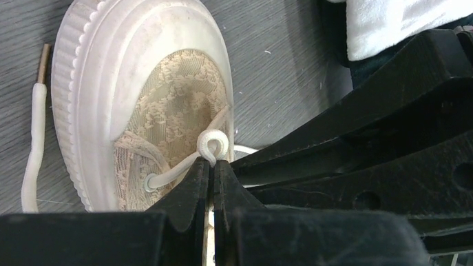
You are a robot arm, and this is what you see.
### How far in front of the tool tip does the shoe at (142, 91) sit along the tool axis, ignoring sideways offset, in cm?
0.8 cm

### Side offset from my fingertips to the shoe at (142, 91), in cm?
left 2.7 cm

